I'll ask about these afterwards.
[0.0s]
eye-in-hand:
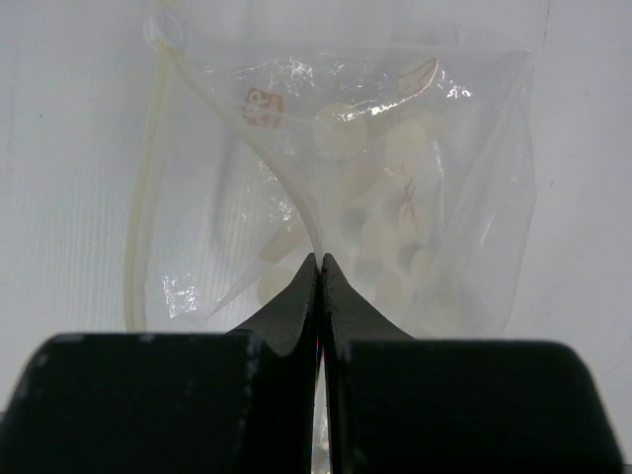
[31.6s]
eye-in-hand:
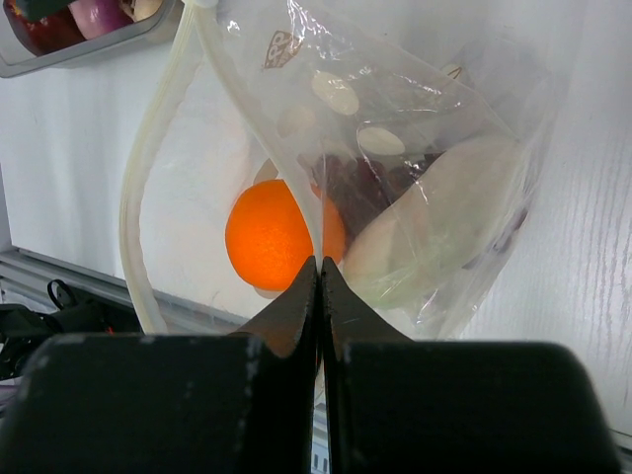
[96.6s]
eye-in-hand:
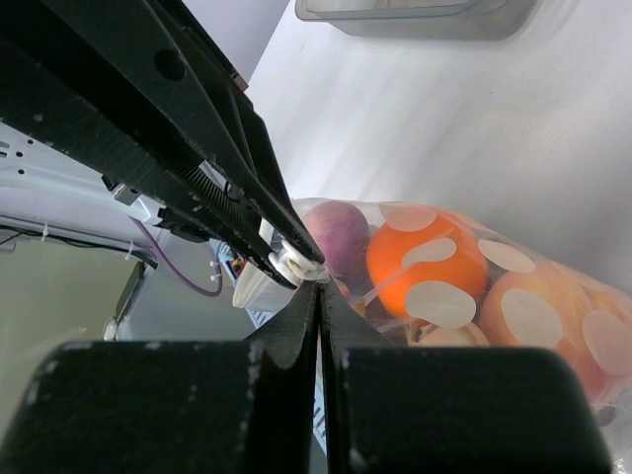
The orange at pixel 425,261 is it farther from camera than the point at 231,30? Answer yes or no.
no

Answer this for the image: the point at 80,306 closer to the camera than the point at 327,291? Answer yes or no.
no

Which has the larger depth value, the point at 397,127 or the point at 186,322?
the point at 186,322

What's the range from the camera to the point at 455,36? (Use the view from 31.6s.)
259 mm

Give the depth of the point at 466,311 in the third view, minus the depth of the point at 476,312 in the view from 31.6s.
-108 mm

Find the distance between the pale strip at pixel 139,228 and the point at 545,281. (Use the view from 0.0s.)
397 mm

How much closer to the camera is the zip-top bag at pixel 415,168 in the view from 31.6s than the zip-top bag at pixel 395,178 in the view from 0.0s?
76 mm

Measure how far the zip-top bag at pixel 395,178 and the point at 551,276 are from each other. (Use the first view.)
191 mm

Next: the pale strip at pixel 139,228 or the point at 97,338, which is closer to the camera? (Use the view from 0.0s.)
the point at 97,338

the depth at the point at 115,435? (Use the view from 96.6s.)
30 mm

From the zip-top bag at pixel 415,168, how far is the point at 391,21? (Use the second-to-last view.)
115 mm

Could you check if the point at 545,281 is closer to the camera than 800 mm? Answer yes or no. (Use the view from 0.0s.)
yes

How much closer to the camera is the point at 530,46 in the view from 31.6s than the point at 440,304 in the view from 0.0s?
129 mm

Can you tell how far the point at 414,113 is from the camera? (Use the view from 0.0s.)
353 mm

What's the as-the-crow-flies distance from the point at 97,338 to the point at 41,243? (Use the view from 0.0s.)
342 mm

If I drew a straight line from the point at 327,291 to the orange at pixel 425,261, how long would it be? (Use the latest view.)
89 mm

